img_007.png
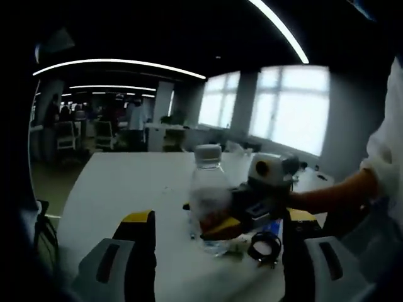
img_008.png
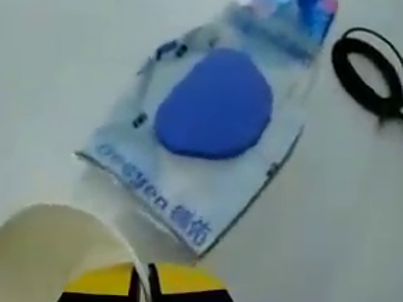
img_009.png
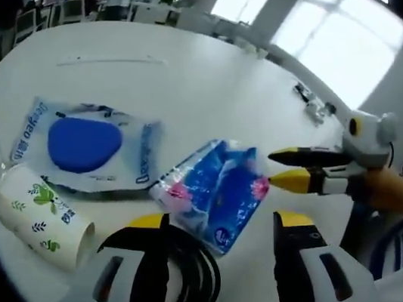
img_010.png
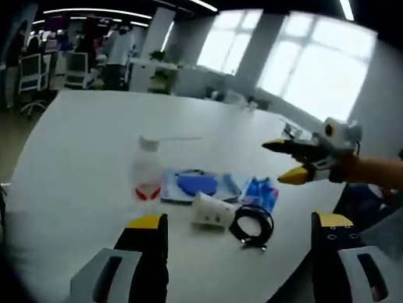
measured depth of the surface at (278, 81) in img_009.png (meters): 0.8
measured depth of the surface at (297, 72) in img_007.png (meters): 2.0
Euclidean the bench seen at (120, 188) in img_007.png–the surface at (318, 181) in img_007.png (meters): 1.6
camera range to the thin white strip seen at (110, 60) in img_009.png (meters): 0.3
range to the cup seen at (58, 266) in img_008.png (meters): 0.1
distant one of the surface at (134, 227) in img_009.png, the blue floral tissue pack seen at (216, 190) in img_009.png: blue floral tissue pack seen at (216, 190) in img_009.png
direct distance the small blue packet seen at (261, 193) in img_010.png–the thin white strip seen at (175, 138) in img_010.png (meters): 0.4
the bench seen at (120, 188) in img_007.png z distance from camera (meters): 0.5
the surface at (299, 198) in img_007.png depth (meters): 0.2
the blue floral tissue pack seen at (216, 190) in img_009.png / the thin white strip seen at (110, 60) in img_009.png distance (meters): 0.4
